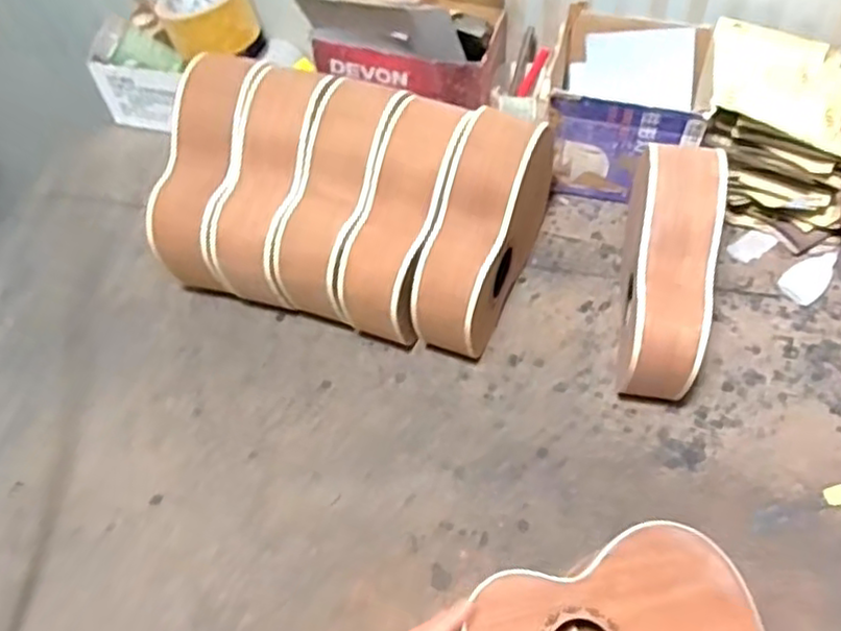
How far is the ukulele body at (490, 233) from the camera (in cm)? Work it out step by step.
Opposite edges: (525, 120), (440, 350)
Physical size ≈ 24.3 cm
Size in the image = √((525 - 440)² + (350 - 120)²) = 245 px
Focal length ≈ 710 px
Distance from the camera = focal length · physical size / size in the image = 710 · 24.3 / 245 = 70.4 cm
